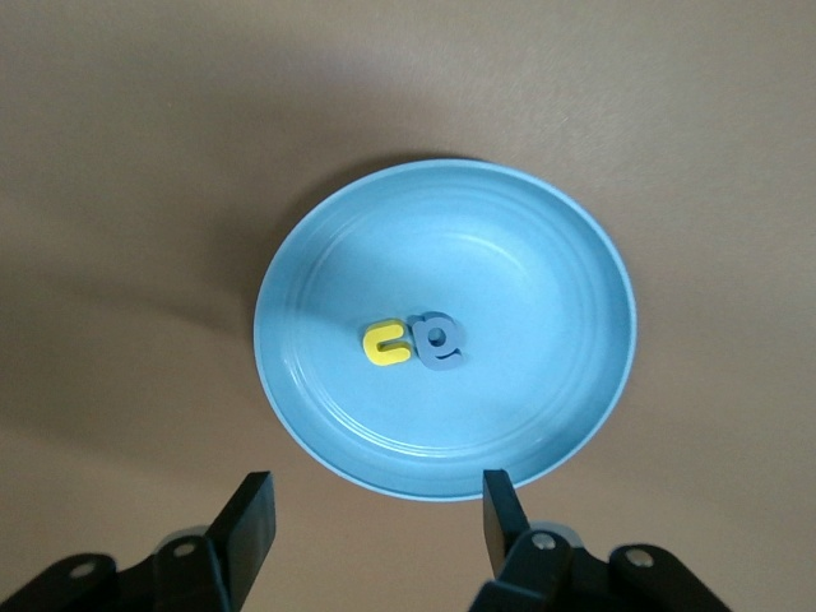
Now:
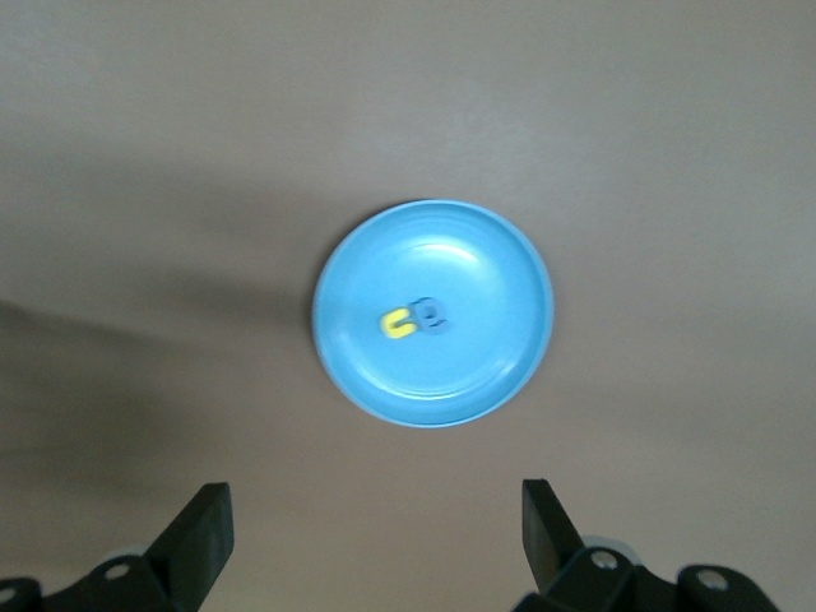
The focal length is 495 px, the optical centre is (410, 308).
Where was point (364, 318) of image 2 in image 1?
[335, 325]
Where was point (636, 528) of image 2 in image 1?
out of view
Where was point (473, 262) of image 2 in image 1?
[519, 267]
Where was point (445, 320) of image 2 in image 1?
[459, 352]
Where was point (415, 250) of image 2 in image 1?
[429, 236]
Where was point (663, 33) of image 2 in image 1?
out of view
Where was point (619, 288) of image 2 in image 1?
[732, 344]
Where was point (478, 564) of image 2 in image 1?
out of view
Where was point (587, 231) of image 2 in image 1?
[709, 250]
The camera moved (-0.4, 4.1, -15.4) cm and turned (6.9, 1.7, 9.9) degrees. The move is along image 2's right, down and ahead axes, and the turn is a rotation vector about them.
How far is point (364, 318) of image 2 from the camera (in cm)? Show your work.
In image 1: (335, 325)
Lens distortion: small
With the camera's turn undone = (335, 325) rotated by (-6.9, -1.7, -9.9) degrees = (328, 399)
Parallax in y = 399 - 318 = 81 px
Pixels from centre = 399 - 308 = 91 px
Depth = (focal length * move down - pixels from centre * move ahead) / parallax = (495 * 4.1 - 91 * (-15.4)) / 81 = (2029.5 - (-1401.4)) / 81 = 3430.9 / 81 = 42.4 cm
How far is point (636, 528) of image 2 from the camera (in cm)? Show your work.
In image 1: out of view, so can't triangulate
Depth: about 51.5 cm
